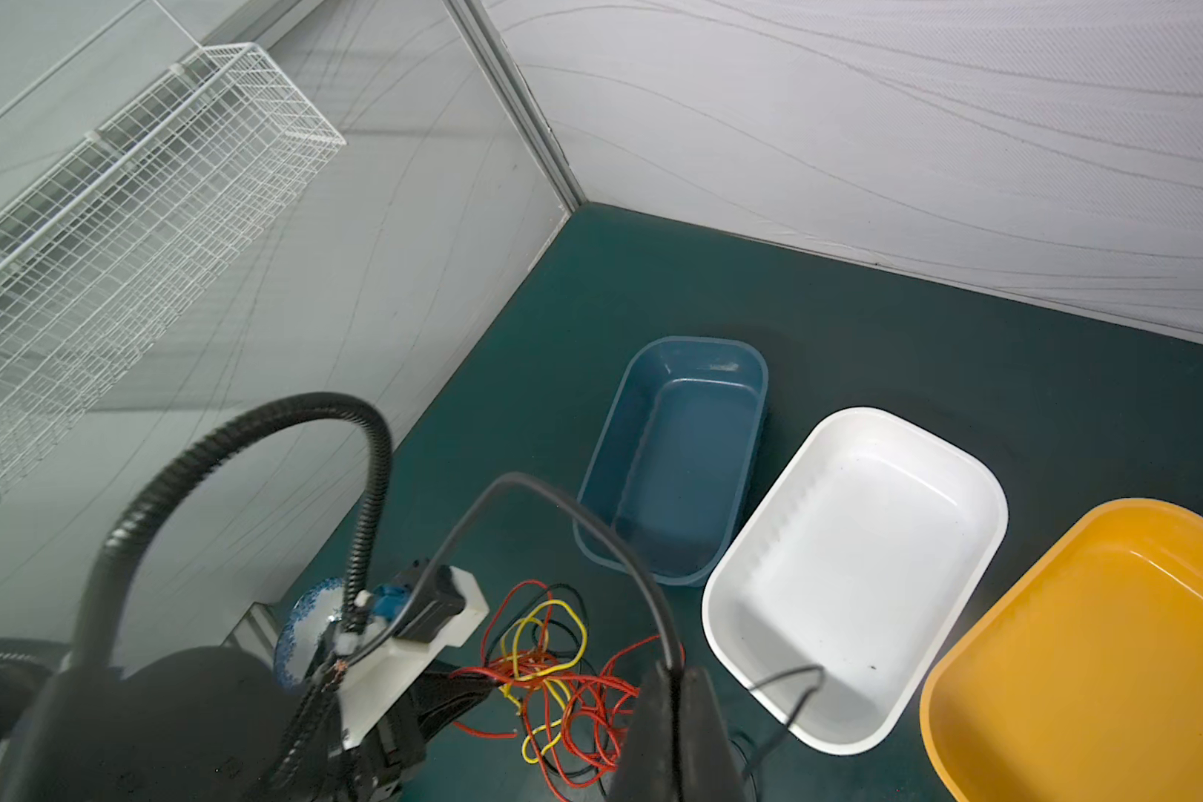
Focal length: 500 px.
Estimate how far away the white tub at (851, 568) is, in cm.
40.8
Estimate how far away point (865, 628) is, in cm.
42.7
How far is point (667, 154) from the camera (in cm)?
66.4
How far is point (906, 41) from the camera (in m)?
0.406
